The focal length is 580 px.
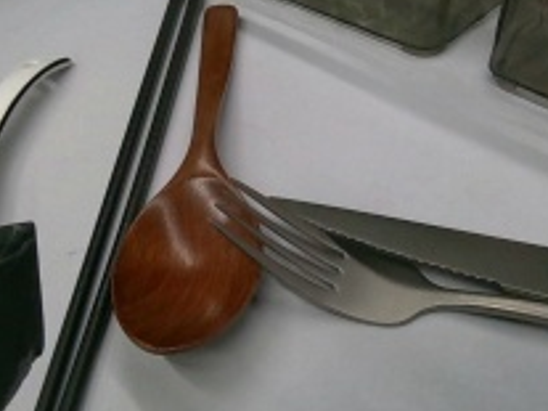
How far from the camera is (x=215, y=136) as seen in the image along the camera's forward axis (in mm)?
202

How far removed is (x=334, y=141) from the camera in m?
0.206

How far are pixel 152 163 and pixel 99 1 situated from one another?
140 millimetres

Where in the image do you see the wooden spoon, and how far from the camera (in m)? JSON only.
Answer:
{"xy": [178, 253], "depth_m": 0.160}

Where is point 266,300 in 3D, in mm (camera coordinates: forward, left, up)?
(164, 2, -27)

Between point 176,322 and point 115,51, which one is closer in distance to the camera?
point 176,322

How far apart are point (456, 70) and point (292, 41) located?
2.81 inches

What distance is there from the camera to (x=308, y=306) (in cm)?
16.1

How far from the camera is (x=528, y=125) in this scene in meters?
0.202

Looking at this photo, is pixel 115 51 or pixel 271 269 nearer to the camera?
pixel 271 269

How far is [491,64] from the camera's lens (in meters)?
0.217

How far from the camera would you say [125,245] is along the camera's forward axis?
166 millimetres

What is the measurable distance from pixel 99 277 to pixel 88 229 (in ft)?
0.070

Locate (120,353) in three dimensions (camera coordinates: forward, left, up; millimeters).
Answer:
(157, 42, -41)

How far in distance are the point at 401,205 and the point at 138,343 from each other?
0.090 metres

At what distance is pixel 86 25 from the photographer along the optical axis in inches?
11.17

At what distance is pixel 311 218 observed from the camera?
0.173 metres
